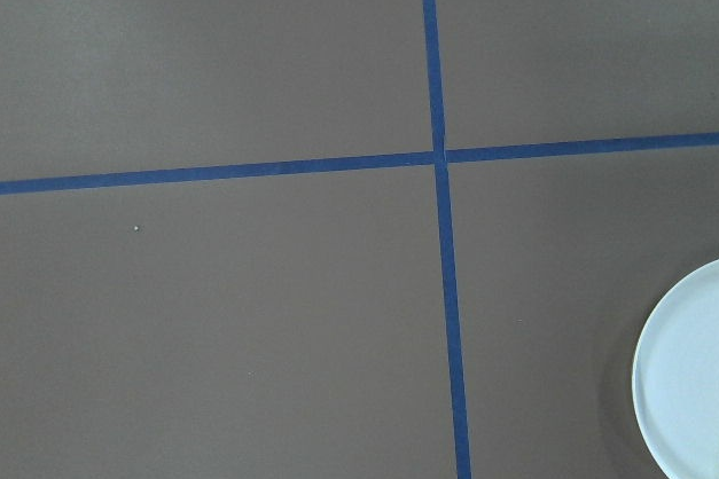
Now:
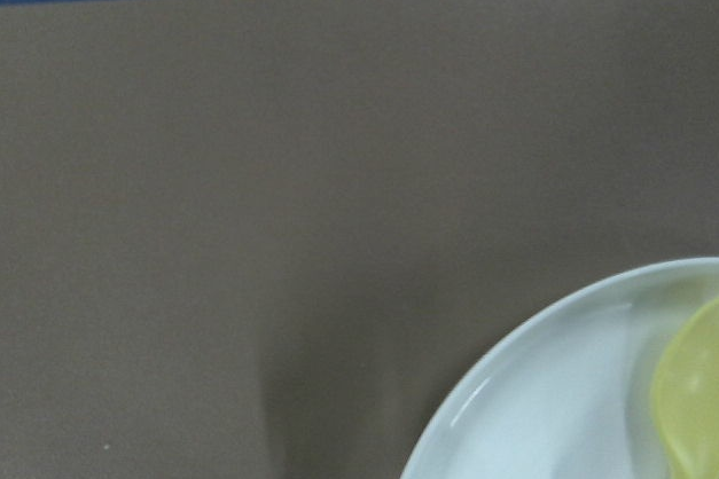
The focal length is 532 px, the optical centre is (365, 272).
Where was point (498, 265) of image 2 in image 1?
[676, 257]
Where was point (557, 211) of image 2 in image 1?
[701, 236]
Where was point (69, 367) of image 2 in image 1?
[505, 289]
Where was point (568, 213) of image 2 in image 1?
[706, 237]
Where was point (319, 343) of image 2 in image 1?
[601, 285]
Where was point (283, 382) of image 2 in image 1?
[587, 300]
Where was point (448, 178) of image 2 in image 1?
[655, 222]
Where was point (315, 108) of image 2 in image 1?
[601, 194]
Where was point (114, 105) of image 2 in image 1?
[527, 193]
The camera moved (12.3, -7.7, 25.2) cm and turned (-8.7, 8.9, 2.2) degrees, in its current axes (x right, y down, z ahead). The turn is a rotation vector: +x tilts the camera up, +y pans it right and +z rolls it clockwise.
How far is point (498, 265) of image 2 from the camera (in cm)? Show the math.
Same point in image 1: (676, 257)
Lens distortion: small
With the camera's turn undone = (676, 257) rotated by (8.7, -8.9, -2.2) degrees = (575, 169)
Shift in y = 169 - 265 = -96 px
Pixels from centre = 169 - 272 = -103 px
Depth = (focal length * move down - pixels from centre * move ahead) / shift = (532 * (-7.7) - (-103) * 25.2) / (-96) = (-4096.4 - (-2595.6)) / (-96) = -1500.8 / (-96) = 15.6 cm
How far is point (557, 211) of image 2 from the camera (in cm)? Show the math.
Same point in image 1: (701, 236)
Lens distortion: small
With the camera's turn undone = (701, 236) rotated by (8.7, -8.9, -2.2) degrees = (598, 149)
Shift in y = 149 - 211 = -62 px
Pixels from centre = 149 - 272 = -123 px
Depth = (focal length * move down - pixels from centre * move ahead) / shift = (532 * (-7.7) - (-123) * 25.2) / (-62) = (-4096.4 - (-3099.6)) / (-62) = -996.8 / (-62) = 16.1 cm
